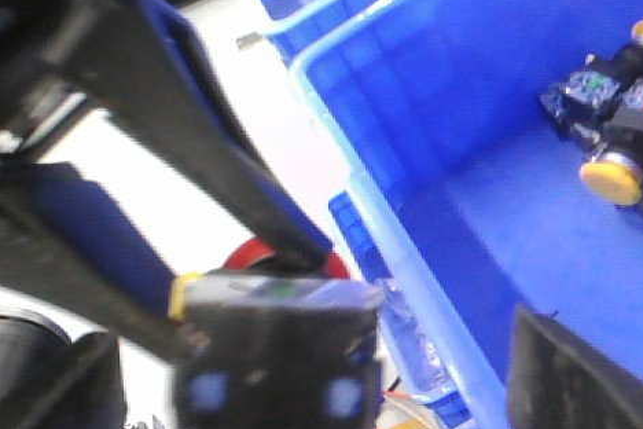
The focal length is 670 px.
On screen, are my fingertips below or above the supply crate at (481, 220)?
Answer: Below.
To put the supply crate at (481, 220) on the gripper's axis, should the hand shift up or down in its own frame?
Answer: Down.
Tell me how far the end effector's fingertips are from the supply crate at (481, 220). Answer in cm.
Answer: Approx. 40.6 cm.
